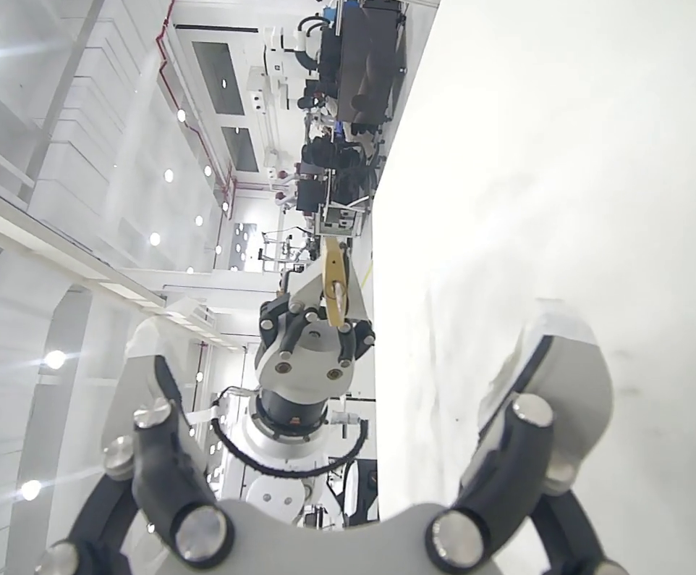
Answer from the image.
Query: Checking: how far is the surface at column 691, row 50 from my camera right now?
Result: approximately 0.110 metres
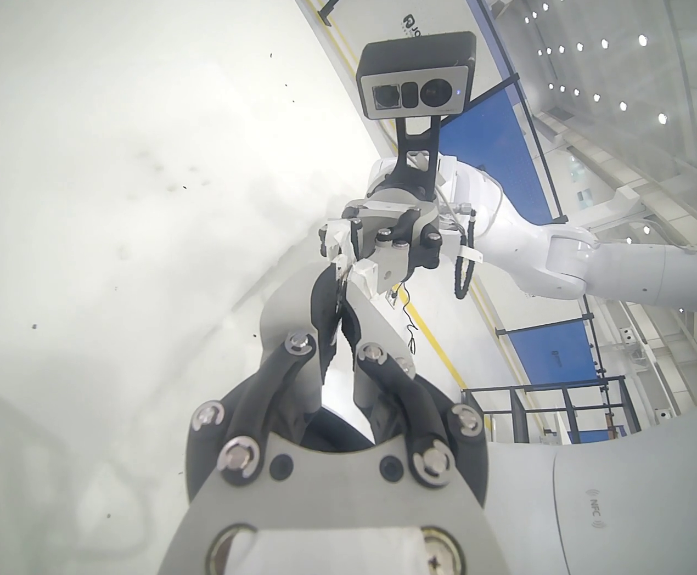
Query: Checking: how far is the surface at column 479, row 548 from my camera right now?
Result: approximately 0.051 metres
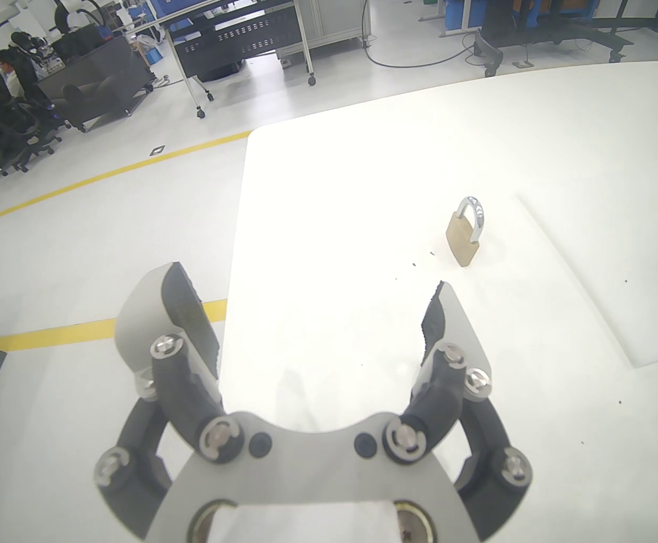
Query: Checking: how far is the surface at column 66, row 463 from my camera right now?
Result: approximately 0.807 metres
